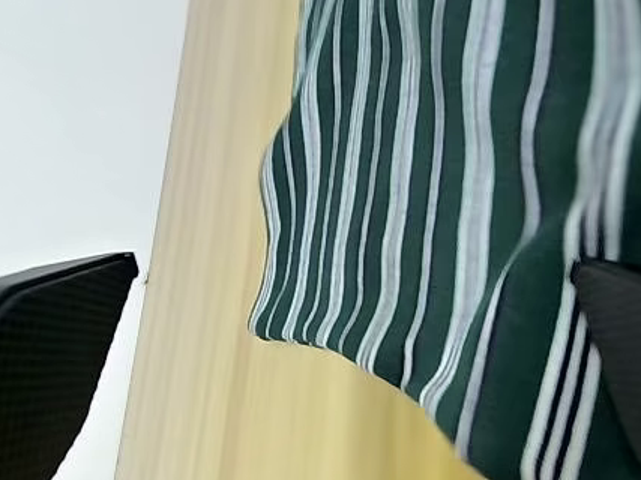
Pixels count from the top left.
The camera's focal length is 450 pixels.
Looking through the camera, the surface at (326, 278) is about 8.0 in away.
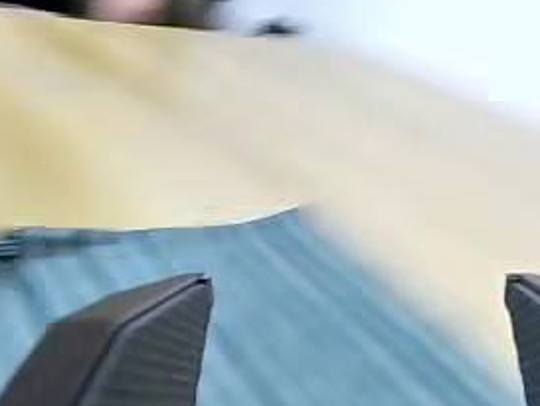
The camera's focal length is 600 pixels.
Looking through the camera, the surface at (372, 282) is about 14.5 in away.
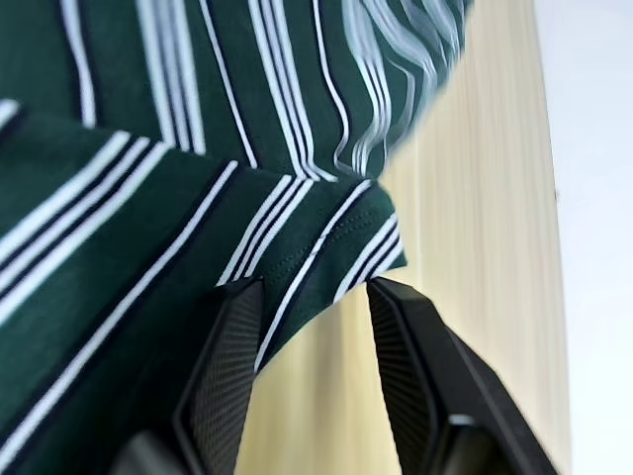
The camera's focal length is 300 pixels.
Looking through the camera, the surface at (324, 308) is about 4.3 in away.
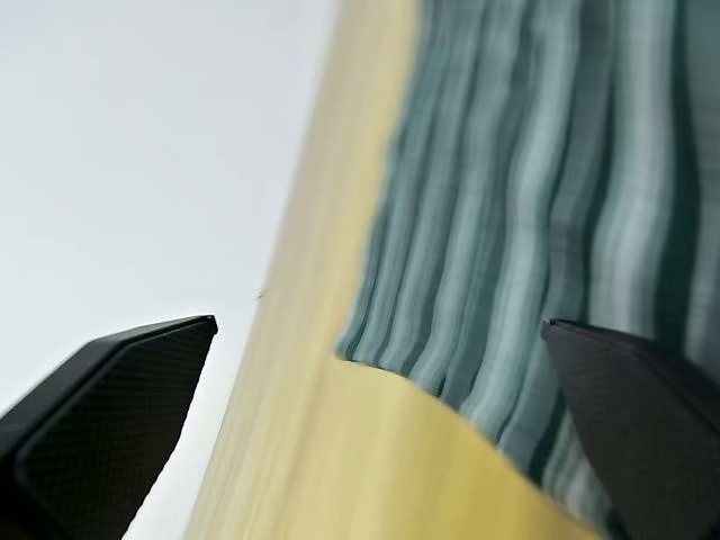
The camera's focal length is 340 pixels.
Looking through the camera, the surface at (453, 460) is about 5.8 in away.
